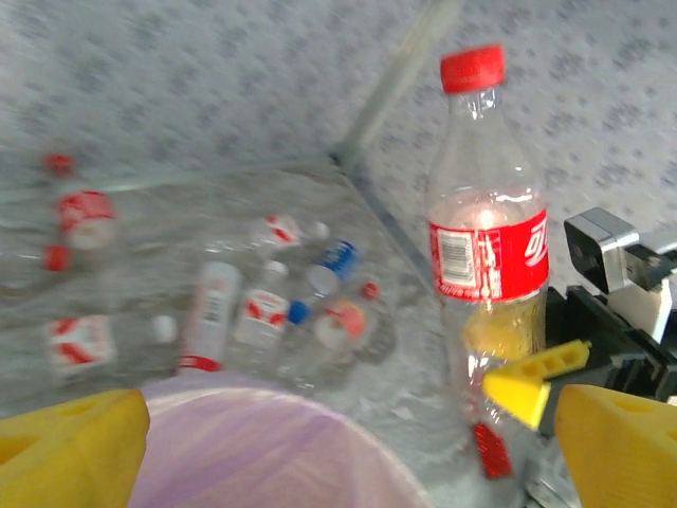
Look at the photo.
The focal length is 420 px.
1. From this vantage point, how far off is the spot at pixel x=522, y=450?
around 27.6 in
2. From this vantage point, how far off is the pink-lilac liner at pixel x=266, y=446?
around 10.2 in
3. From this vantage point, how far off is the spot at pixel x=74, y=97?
around 20.0 in
